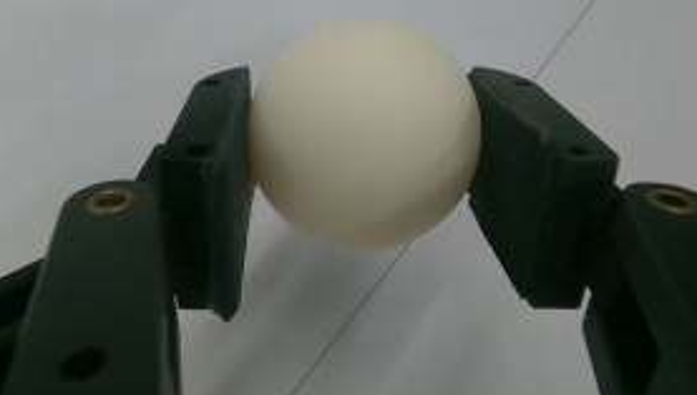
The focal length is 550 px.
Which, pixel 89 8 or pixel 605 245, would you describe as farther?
pixel 89 8

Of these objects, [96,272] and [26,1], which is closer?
[96,272]

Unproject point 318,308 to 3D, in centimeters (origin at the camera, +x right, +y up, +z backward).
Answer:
(-0.8, -2.7, -13.6)

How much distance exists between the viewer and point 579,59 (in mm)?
177

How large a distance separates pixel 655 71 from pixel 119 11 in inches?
6.74

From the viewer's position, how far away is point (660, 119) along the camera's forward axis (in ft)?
0.569

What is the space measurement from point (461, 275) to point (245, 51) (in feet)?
0.289

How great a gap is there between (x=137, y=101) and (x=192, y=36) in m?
0.027

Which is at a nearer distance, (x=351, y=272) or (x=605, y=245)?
(x=605, y=245)

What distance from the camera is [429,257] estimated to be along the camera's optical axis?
145 millimetres

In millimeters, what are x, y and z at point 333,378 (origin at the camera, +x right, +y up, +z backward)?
(-4, -42, -131)

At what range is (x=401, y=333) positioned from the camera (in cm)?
13.7

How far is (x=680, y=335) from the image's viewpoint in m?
0.061

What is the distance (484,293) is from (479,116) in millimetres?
56

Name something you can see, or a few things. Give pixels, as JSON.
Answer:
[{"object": "cream-white ball", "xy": [363, 134]}]

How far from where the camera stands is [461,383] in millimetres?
135

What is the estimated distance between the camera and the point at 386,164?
0.097 meters

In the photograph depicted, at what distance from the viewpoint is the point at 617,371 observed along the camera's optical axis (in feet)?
0.247
